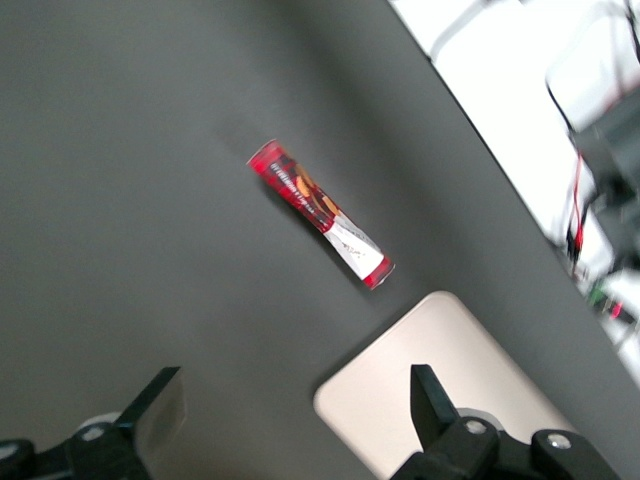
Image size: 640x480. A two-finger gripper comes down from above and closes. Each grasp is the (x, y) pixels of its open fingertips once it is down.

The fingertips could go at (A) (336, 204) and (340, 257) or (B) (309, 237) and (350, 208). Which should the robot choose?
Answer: B

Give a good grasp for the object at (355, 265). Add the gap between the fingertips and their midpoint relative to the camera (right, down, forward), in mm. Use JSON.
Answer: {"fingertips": [[308, 230], [339, 200]], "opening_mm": 54, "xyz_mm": [1, -36, 478]}

